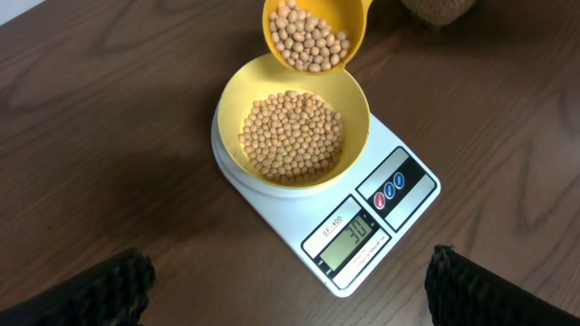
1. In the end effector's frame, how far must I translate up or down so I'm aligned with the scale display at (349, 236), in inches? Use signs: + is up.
-4.1
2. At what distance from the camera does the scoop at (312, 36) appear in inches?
7.9
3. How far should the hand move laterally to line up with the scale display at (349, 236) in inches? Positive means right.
2.0
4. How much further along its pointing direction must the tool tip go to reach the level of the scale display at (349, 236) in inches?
5.5
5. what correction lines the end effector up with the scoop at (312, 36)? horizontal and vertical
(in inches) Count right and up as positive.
(0.5, 2.4)
